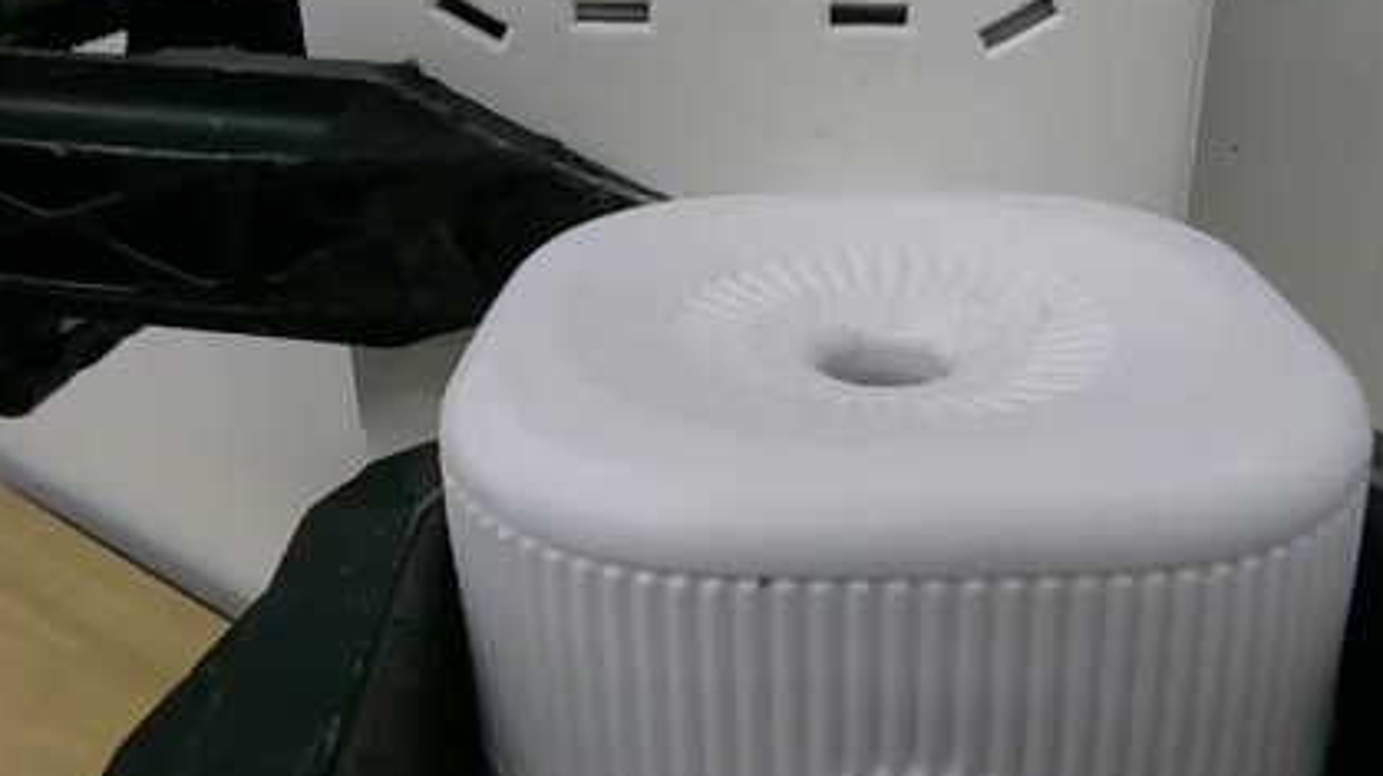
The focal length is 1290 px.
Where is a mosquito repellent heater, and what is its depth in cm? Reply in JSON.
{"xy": [899, 490], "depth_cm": 6.4}
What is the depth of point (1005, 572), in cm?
6.4
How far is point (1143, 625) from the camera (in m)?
0.065
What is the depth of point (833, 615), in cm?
6.4
